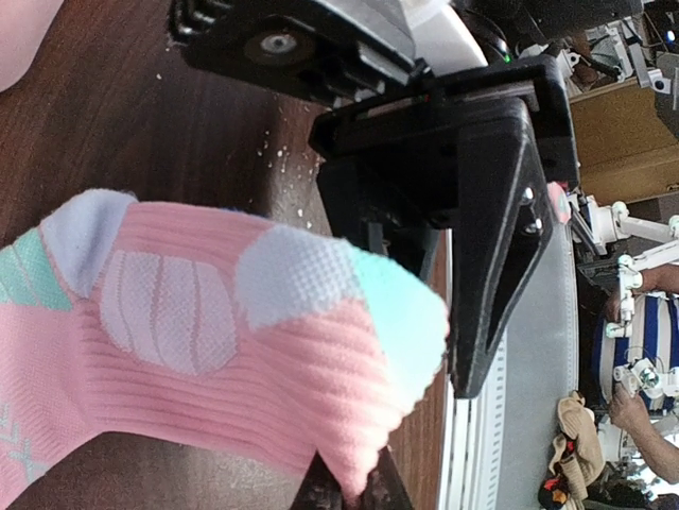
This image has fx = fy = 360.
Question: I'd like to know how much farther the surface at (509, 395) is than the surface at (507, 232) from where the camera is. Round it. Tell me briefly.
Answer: Approximately 30 cm.

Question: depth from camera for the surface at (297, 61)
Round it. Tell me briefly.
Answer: That's 7 cm.

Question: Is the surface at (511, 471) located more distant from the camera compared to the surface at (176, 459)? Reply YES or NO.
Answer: YES

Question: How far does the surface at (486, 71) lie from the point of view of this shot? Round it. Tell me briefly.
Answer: That's 10 cm.

